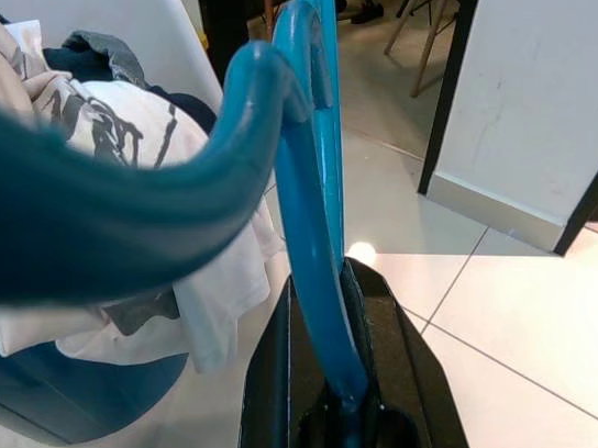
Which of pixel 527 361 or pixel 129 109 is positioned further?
pixel 527 361

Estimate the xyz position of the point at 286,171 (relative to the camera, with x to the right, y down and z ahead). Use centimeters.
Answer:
(-0.2, -0.7, 6.0)

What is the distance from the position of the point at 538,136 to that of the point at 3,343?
958 millimetres

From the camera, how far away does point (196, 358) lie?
1.061 feet

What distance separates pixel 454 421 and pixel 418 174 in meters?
1.191

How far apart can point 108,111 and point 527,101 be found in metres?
0.842

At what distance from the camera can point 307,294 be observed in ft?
0.203

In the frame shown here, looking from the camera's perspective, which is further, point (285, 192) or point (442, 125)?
point (442, 125)

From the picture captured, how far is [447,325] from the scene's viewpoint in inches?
36.62

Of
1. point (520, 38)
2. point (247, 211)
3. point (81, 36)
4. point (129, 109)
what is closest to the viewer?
point (247, 211)

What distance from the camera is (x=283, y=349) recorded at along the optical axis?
0.072 m

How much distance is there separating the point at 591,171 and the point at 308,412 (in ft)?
3.309

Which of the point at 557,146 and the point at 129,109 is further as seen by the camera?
the point at 557,146

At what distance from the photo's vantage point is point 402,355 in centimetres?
7.3

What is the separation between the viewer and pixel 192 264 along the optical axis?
2.16 inches

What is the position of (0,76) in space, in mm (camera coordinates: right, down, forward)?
(-166, -82, 242)

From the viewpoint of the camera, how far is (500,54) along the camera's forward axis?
0.856 meters

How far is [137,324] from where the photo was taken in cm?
29.4

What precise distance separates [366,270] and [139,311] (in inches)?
9.40

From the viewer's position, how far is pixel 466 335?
0.915 meters

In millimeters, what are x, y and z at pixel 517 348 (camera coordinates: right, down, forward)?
(434, 248, 896)

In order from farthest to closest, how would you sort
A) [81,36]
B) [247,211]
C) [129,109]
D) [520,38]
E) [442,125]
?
[442,125], [520,38], [81,36], [129,109], [247,211]

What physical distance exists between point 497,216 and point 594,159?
0.246m
